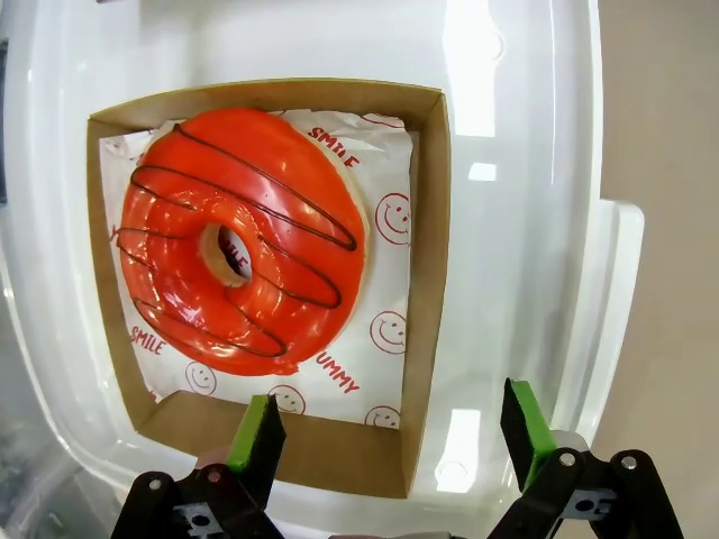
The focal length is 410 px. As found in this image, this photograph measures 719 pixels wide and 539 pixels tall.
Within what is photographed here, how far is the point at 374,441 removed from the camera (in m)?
0.165

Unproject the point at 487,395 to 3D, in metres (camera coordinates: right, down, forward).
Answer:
(0.053, 0.050, 0.158)

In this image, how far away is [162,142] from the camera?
0.390 ft

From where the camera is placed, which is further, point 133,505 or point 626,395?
point 626,395

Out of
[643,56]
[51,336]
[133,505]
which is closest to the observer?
[133,505]

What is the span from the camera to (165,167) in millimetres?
116

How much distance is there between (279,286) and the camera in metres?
0.119

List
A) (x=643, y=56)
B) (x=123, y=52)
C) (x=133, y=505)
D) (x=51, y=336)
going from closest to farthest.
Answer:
(x=133, y=505) < (x=643, y=56) < (x=123, y=52) < (x=51, y=336)

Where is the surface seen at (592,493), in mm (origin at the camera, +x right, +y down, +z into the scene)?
(58, 54, 79)

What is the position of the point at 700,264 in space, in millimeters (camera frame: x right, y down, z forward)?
(141, -5, 126)

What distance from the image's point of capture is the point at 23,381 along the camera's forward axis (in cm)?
19.4

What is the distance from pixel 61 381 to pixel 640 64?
349 mm

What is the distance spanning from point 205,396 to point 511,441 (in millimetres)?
143

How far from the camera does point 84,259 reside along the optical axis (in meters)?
0.186

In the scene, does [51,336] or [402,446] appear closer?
[402,446]

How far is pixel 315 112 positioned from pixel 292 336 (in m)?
0.071

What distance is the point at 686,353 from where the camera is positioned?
0.452 ft

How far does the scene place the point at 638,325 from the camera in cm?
14.0

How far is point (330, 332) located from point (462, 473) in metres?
0.106

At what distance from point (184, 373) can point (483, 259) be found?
14.7 centimetres

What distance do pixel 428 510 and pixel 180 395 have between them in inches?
5.45

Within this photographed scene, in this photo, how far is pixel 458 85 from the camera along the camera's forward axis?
0.413 feet

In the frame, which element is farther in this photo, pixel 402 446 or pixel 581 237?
pixel 402 446
